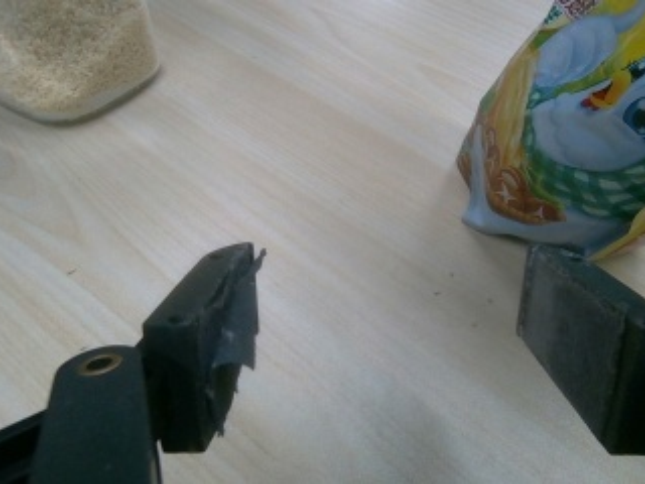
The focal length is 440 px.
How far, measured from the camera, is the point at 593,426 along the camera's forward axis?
0.071 metres

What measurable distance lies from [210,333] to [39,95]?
17.5 centimetres

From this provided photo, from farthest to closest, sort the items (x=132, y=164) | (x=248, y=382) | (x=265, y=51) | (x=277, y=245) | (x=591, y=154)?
(x=265, y=51) > (x=132, y=164) > (x=277, y=245) > (x=248, y=382) > (x=591, y=154)

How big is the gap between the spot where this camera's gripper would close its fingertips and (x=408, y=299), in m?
0.050

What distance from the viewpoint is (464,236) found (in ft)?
0.575

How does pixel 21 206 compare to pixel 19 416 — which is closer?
pixel 19 416

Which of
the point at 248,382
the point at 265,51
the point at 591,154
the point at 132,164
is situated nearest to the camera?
the point at 591,154

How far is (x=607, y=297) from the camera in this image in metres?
0.071

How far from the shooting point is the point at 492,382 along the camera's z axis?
0.141 metres

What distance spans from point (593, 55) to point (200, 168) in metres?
0.149

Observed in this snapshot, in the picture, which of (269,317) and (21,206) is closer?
(269,317)

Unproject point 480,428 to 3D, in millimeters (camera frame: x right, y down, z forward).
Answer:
(49, 58, 132)

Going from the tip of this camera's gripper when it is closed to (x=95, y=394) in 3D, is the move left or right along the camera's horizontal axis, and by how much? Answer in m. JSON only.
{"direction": "left", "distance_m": 0.045}

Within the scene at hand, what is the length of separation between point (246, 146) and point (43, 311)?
101mm

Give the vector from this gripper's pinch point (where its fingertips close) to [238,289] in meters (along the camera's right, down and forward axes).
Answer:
(-0.031, 0.003, -0.026)

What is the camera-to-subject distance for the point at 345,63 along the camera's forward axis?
242 mm

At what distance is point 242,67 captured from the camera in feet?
0.768

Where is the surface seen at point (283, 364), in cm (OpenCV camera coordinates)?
(-1.2, 3.9, 14.2)

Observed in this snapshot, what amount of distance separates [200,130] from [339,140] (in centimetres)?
6.4

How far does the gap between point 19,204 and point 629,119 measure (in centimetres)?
20.7

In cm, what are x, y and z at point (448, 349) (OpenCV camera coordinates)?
(4.3, 3.7, 14.7)

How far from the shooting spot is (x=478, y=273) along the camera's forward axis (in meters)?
0.165

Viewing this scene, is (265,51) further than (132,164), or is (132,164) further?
(265,51)

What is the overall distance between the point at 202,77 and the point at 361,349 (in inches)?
6.43

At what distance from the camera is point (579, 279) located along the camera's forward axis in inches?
3.08

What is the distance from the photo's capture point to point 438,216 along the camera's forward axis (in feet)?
0.593

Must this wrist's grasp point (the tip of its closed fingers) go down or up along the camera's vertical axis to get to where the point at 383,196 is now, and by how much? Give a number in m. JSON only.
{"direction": "up", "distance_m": 0.026}
